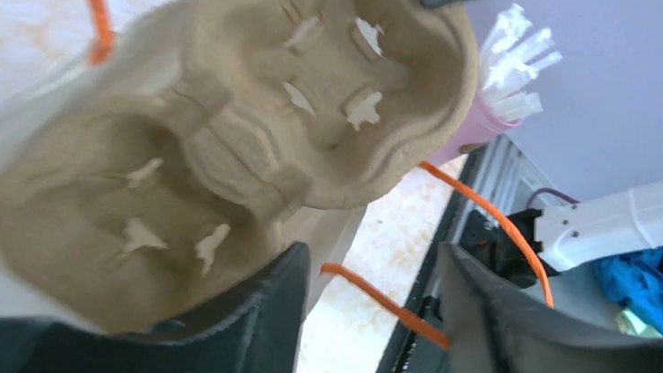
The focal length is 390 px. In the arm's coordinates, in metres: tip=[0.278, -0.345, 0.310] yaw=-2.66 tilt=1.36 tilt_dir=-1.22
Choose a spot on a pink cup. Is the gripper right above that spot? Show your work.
Pink cup: at (482, 126)
Going straight down, the gripper lands at: (209, 333)
Error right in the picture ≈ 0.265 m
Error up in the picture ≈ 0.261 m
Picture right, in the arm's axes = (cos(yaw), sin(yaw)) = (cos(-2.66), sin(-2.66)) = (-0.886, -0.463)
Picture up, in the arm's axes = (-sin(yaw), cos(yaw)) = (0.463, -0.886)
Move = error right × picture right + error up × picture up = 0.265 × (-0.886, -0.463) + 0.261 × (0.463, -0.886) = (-0.114, -0.354) m
New position = tip + move = (0.278, -0.345) + (-0.114, -0.354) = (0.164, -0.699) m
Length of the move = √((-0.114)² + (-0.354)²) = 0.372 m
Lined up (within 0.02 m)? 0.372 ≥ 0.02, so no
